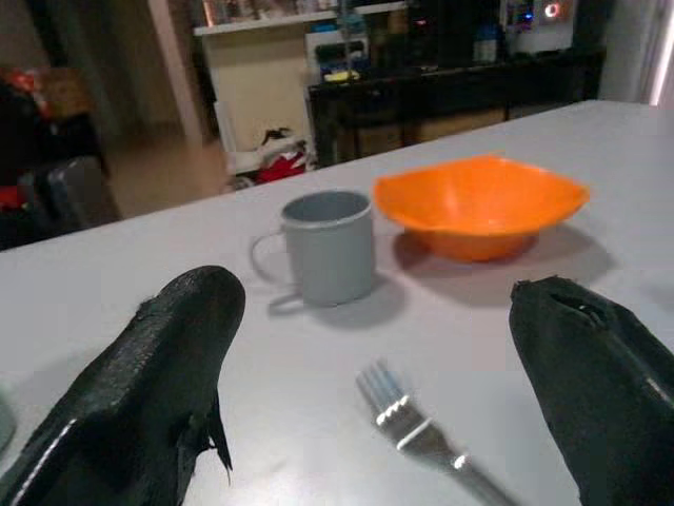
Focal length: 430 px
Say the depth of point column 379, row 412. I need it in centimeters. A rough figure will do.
It's roughly 26 centimetres from the lens.
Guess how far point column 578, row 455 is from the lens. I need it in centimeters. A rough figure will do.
Roughly 8 centimetres.
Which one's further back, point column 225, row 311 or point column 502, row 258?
It would be point column 502, row 258.
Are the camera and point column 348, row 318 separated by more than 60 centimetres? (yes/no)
no
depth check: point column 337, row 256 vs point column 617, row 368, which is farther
My answer is point column 337, row 256.
